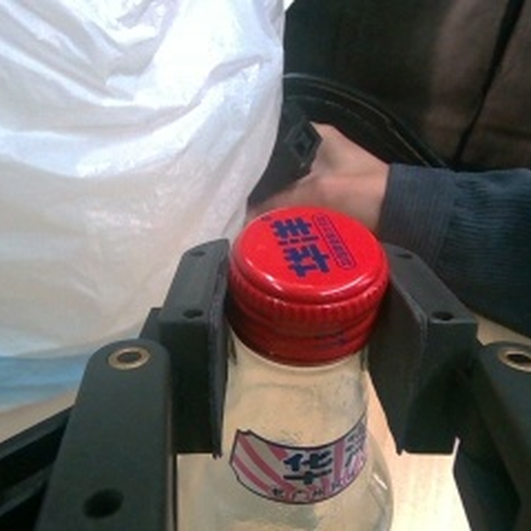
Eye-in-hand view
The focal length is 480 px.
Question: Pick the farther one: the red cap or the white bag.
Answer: The white bag is the more distant one.

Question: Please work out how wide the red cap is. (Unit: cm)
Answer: Just about 2.7 centimetres.

